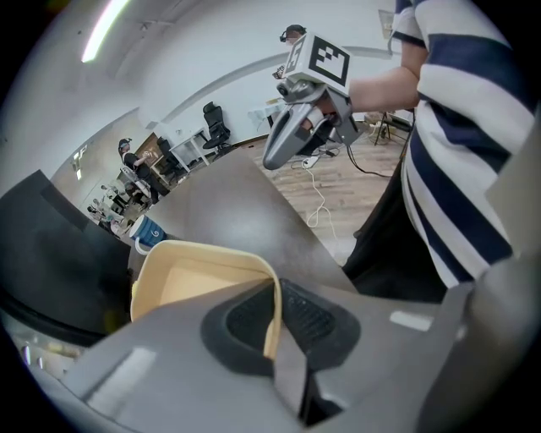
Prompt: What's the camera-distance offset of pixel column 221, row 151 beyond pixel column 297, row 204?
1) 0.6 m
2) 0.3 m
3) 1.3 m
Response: 3

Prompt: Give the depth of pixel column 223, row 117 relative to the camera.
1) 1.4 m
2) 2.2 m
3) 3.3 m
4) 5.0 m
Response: 2

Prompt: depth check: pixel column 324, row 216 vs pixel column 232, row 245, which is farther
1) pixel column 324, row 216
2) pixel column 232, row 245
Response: 1

